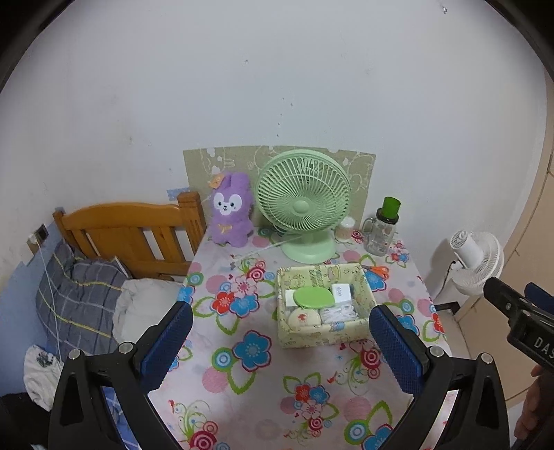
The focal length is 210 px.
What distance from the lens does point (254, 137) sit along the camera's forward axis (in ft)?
1.820

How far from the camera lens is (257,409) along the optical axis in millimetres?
310

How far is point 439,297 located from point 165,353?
5.196 ft

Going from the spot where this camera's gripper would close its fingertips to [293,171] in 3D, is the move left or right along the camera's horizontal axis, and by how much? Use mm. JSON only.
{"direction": "right", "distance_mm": 28}

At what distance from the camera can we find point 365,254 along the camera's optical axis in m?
0.639

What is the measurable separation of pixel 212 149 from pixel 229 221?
0.740ft

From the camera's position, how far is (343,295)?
1.553 feet

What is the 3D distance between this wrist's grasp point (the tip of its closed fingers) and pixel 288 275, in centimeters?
34.7

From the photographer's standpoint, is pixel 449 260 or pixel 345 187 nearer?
pixel 345 187

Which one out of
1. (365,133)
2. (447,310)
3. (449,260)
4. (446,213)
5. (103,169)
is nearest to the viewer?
(365,133)

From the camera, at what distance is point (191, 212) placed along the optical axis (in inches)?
26.18

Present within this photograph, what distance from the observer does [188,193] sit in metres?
0.640

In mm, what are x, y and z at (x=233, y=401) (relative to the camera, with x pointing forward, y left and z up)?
(320, 89, -307)

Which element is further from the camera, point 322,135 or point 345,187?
point 322,135

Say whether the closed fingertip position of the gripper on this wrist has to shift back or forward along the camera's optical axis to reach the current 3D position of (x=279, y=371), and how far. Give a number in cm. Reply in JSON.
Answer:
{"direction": "forward", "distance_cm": 24.5}

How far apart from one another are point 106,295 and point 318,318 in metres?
0.853

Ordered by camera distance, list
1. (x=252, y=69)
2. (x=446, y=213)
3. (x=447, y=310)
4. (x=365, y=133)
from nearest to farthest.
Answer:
(x=252, y=69) → (x=365, y=133) → (x=446, y=213) → (x=447, y=310)

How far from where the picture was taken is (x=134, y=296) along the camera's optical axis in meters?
0.563

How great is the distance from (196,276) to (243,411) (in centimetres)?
38.4

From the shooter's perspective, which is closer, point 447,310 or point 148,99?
point 148,99

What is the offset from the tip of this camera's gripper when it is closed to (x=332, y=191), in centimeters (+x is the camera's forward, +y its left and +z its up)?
(28.3, -10.8, 13.8)

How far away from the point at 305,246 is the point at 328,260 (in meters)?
0.083

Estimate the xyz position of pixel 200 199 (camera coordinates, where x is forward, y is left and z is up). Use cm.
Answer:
(68.2, 26.8, 14.7)

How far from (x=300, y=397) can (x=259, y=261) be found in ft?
1.282

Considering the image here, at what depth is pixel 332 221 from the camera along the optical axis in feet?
1.570

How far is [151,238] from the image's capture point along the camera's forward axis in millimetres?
782

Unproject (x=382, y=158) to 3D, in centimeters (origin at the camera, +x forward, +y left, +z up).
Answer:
(57.4, -32.3, 26.2)
